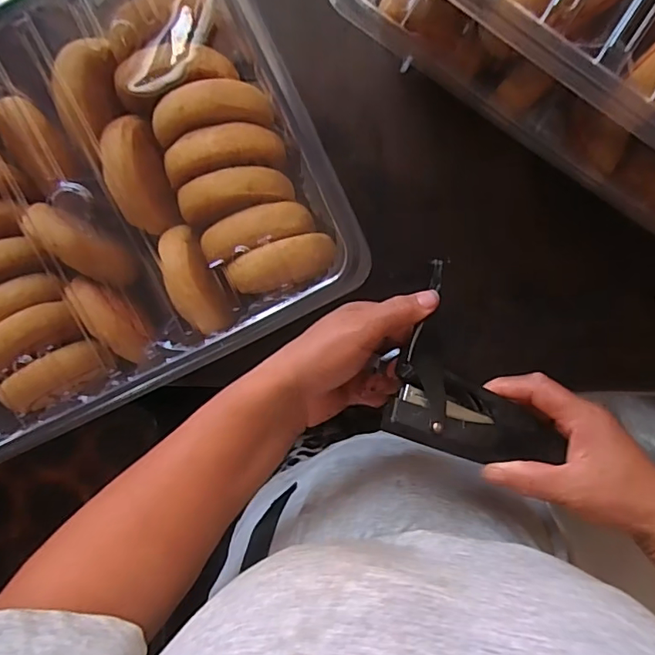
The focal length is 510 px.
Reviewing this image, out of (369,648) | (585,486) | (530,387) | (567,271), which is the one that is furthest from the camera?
(567,271)

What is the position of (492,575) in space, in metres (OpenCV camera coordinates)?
(0.086, 0.128, 0.248)

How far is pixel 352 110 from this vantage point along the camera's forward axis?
1.712 ft

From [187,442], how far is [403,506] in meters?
0.155

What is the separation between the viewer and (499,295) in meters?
0.525

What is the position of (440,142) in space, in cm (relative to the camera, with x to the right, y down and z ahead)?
(11.6, -18.4, 51.5)

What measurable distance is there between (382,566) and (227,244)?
0.299 meters

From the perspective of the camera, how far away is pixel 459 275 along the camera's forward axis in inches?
20.95

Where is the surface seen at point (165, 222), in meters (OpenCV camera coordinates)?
(-0.142, -0.093, 0.492)

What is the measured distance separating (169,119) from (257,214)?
10.0cm

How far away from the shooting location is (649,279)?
0.491m

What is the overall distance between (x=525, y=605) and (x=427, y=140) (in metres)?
0.432

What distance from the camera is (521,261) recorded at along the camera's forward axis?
51.5 centimetres

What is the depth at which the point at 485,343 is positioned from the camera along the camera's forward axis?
0.530 m

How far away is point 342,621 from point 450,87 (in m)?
0.397

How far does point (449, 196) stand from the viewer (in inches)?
20.56

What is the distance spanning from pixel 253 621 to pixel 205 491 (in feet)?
0.328

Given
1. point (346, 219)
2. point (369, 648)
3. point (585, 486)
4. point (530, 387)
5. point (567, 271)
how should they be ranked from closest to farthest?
point (369, 648) < point (585, 486) < point (530, 387) < point (346, 219) < point (567, 271)

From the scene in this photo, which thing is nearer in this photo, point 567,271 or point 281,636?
point 281,636

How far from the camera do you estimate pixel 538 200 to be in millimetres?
500

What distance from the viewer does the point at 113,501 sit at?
0.312m

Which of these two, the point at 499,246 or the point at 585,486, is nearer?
the point at 585,486
